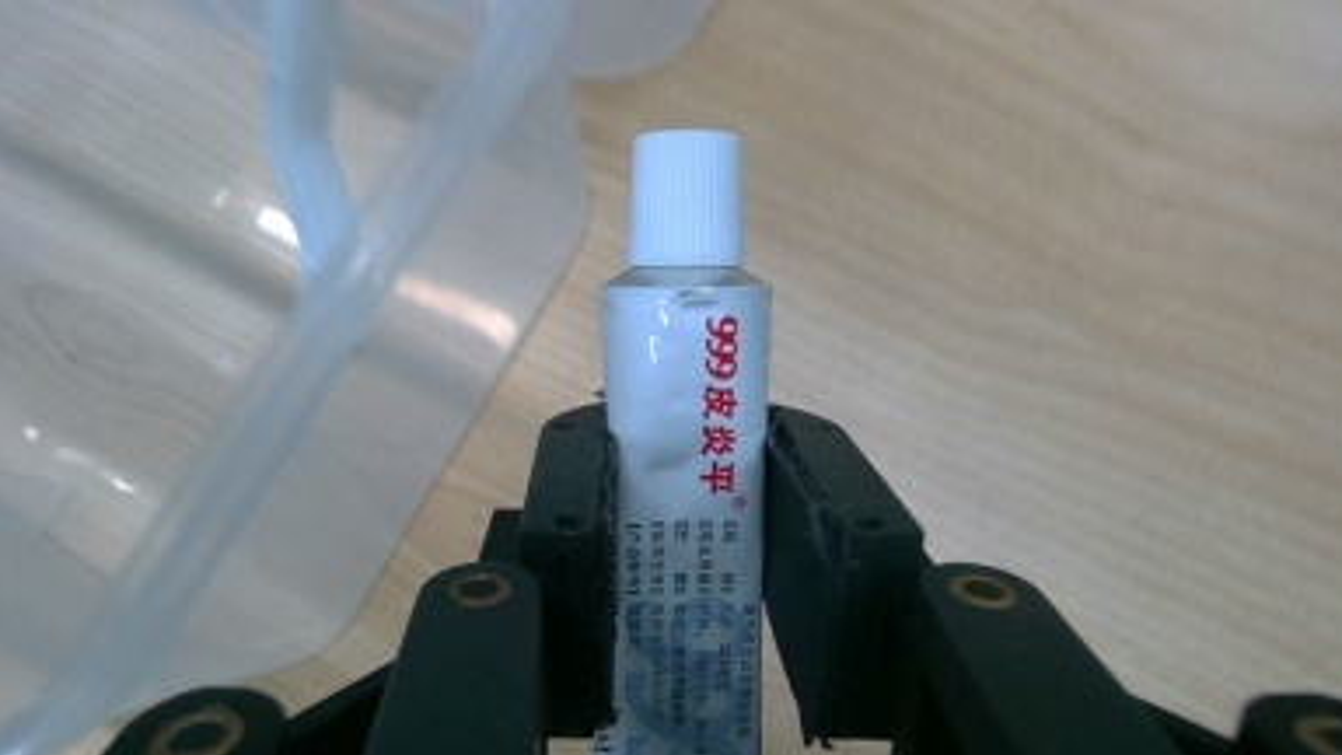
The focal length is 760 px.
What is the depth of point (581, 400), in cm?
21.6
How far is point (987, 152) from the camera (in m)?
0.222
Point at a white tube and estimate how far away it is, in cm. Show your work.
Pixel: (686, 305)
Endpoints: (621, 485), (765, 487)
Size in pixels = sqrt((765 - 621)^2 + (487 - 485)^2) = 144 px
Physical size ≈ 1.8 cm
Distance from the camera = focal length * physical size / size in pixels = 760 * 1.8 / 144 = 9.5 cm
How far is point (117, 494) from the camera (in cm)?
21.7
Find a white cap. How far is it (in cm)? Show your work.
Pixel: (686, 162)
Endpoints: (686, 131), (686, 263)
Size in pixels = 263 - 131 = 132 px
Physical size ≈ 1.6 cm
Distance from the camera = focal length * physical size / size in pixels = 760 * 1.6 / 132 = 9.2 cm
